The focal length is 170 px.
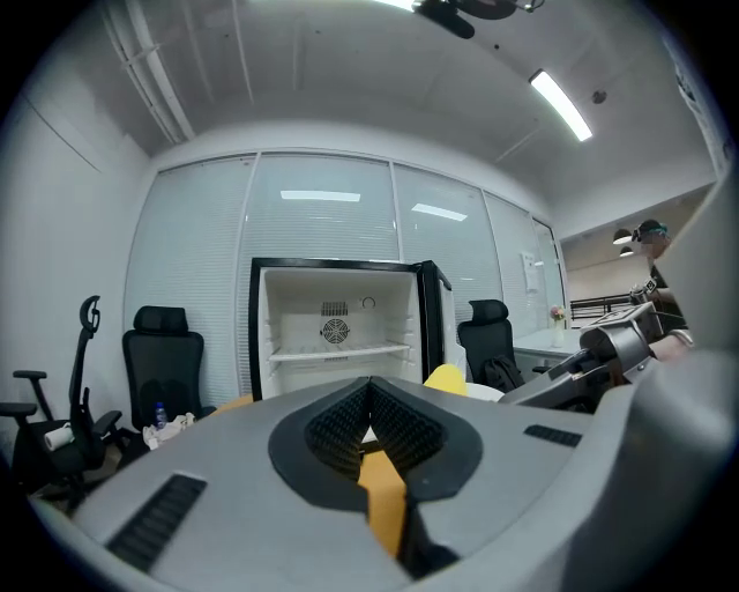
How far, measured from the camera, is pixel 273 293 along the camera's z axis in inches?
15.44

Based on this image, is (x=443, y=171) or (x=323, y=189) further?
(x=443, y=171)

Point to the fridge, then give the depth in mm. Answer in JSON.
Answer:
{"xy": [335, 330], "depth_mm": 541}

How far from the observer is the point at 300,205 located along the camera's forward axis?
3.410 feet

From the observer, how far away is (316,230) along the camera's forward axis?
1.04 m

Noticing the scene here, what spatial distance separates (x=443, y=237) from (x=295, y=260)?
1.28 m

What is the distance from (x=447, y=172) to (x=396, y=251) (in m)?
1.16

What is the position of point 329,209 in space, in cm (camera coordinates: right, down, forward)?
(-26.9, -56.1, 108.7)

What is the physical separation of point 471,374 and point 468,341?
19.8 centimetres

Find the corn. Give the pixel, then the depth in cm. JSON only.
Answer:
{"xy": [445, 377], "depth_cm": 18.0}

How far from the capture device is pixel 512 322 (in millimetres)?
1422

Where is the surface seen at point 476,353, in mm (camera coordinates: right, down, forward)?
(655, 369, 942)

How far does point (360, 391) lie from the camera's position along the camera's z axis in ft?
0.30

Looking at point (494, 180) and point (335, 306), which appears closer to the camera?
point (335, 306)

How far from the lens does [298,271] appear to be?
0.34 m

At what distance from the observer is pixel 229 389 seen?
2.488 feet

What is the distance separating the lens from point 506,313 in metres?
1.06

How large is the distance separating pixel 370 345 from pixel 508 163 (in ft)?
10.91

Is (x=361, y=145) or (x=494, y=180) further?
(x=494, y=180)
